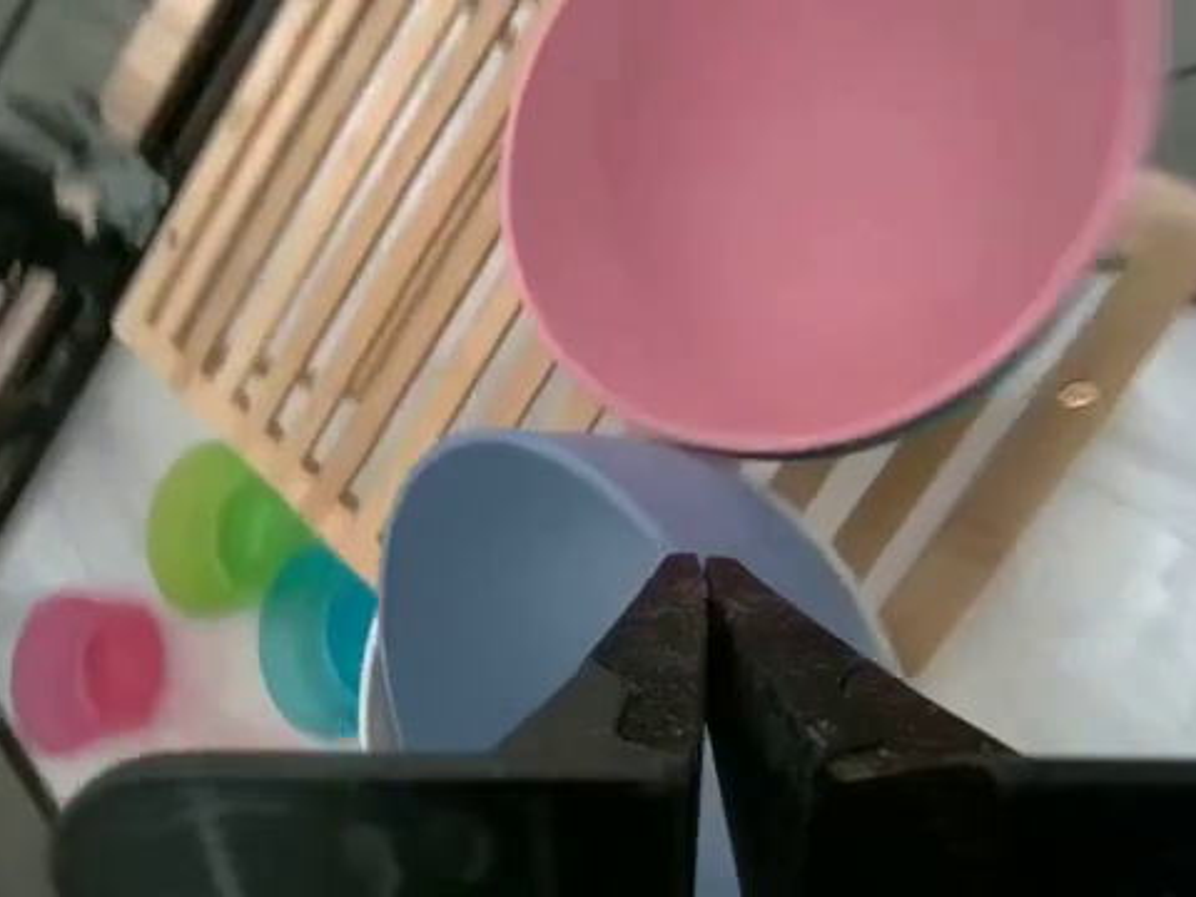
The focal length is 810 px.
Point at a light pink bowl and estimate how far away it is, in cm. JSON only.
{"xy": [821, 178], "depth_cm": 22.5}
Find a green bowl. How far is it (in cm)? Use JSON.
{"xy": [227, 534], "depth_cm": 58.8}
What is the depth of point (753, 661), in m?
0.074
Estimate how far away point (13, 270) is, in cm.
58.8
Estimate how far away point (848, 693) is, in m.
0.067
